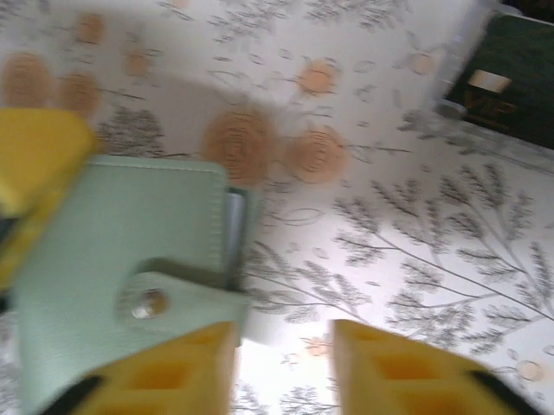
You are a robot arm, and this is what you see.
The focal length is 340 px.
Q1. Picture this frame reflected across its vertical center line. On which side of the wallet at (130,270), right or left, does the wallpaper at (407,222) land?
A1. left

Q2. Which way in the image should the wallpaper at (407,222) be dragged so it ends up nearer the wallet at (130,270), right or left?
A2. left

